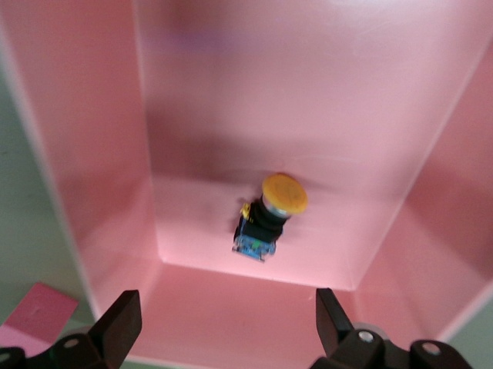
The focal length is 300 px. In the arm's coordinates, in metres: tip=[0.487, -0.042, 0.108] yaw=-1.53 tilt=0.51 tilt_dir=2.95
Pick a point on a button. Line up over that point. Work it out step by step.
Button: at (269, 217)
Going straight down, the gripper lands at: (250, 181)
Gap right in the image ≈ 0.017 m
Gap up in the image ≈ -0.014 m
Image right, in the arm's axes = (cos(yaw), sin(yaw)) = (cos(-1.53), sin(-1.53)) = (0.041, -0.999)
Image up, in the arm's axes = (-sin(yaw), cos(yaw)) = (0.999, 0.041)
Move = gap right × image right + gap up × image up = 0.017 × (0.041, -0.999) + (-0.014) × (0.999, 0.041) = (-0.013, -0.018) m
New position = tip + move = (0.487, -0.042) + (-0.013, -0.018) = (0.474, -0.060) m
Distance to move = √((-0.013)² + (-0.018)²) = 0.022 m
Lined up to begin with (within 0.02 m)? 0.022 ≥ 0.02, so no
